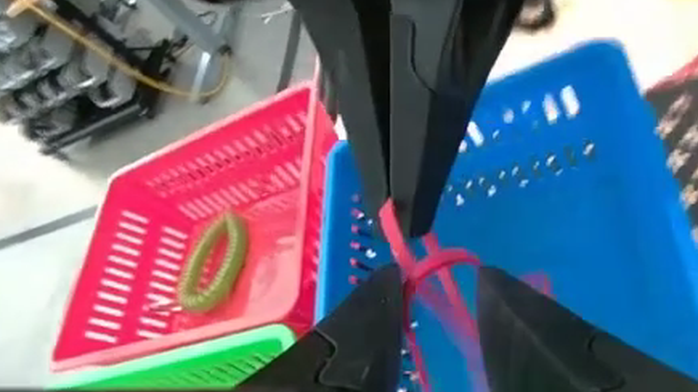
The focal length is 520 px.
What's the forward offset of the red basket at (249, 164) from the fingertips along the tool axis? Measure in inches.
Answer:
6.8 inches
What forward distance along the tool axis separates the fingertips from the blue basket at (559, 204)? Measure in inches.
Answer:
3.8 inches
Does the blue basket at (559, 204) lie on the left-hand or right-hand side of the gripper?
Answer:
right
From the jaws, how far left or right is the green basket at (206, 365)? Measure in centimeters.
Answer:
left by 8.3 centimeters
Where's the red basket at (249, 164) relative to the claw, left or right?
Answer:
left
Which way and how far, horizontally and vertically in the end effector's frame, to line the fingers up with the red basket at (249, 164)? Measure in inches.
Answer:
left by 3.5 inches; down by 0.8 inches
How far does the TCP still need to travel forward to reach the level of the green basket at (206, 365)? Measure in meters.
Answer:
0.070 meters
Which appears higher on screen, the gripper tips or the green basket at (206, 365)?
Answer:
the gripper tips
